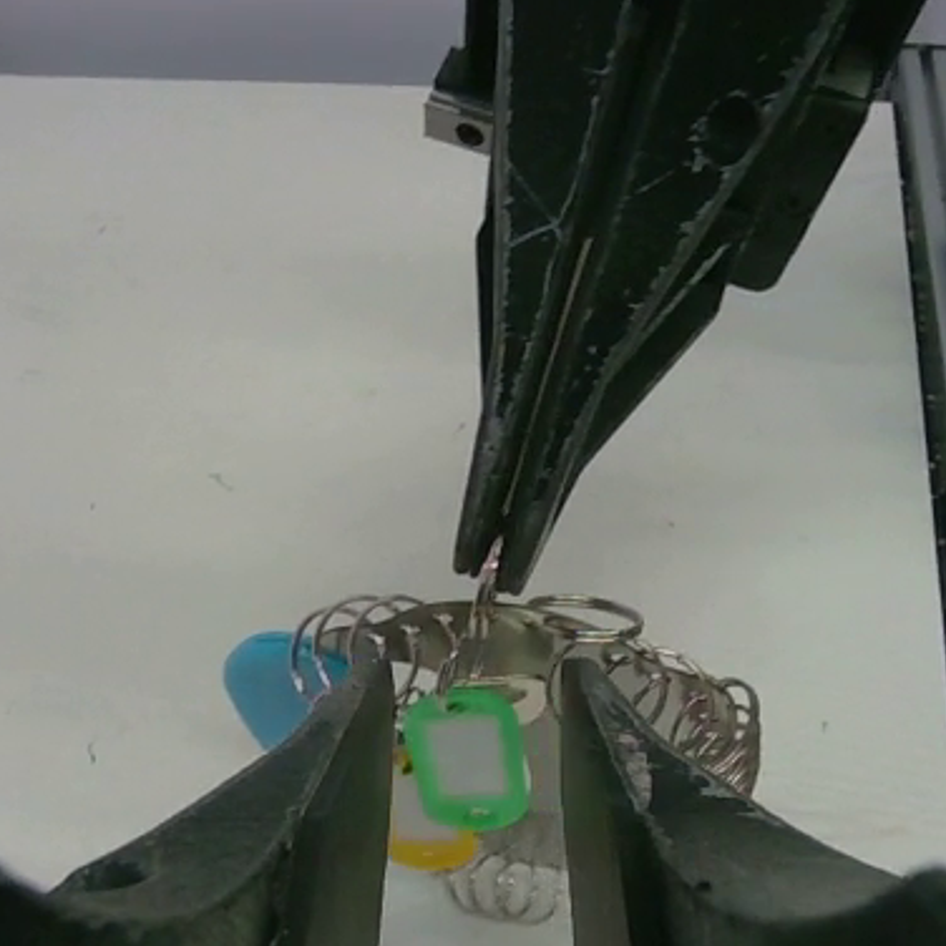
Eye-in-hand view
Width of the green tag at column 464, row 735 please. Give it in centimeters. 2.1cm
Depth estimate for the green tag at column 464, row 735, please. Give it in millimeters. 180mm
